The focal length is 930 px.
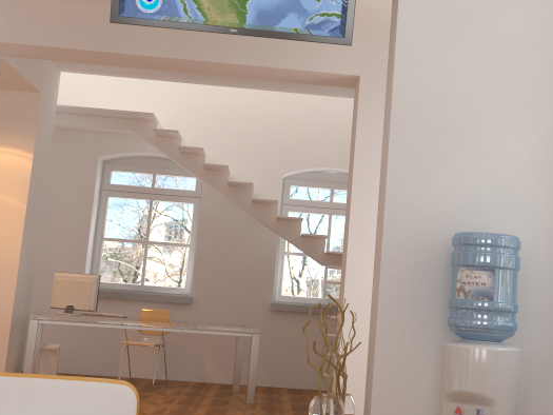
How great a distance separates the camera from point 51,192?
38.6 feet

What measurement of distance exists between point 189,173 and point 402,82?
6.97 metres

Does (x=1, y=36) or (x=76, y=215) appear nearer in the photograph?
(x=1, y=36)

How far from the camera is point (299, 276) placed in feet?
45.2

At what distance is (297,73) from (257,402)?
3.60 m

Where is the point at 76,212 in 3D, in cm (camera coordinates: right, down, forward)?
(-244, 5, 1174)

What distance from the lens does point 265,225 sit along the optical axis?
1125cm

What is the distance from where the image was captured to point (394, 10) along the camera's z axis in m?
5.64

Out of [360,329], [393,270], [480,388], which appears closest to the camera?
[480,388]

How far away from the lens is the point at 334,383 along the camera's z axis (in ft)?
26.2

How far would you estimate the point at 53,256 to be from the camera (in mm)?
11686

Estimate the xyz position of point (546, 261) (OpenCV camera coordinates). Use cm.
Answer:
(156, 32, 532)

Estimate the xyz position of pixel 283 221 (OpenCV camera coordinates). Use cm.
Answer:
(9, 16, 1108)

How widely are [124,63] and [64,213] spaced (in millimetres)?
3918

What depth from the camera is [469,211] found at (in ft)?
17.5

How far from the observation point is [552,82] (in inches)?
213

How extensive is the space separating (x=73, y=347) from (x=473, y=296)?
7630mm

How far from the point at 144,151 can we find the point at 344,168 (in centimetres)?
251

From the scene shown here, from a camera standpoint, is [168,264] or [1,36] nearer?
[1,36]

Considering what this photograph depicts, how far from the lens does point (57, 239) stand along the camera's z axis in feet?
38.4

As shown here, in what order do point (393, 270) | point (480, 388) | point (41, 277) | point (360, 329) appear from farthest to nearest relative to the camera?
point (41, 277)
point (360, 329)
point (393, 270)
point (480, 388)

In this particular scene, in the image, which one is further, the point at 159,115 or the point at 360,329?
the point at 159,115

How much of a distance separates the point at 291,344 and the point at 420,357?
6.43 m
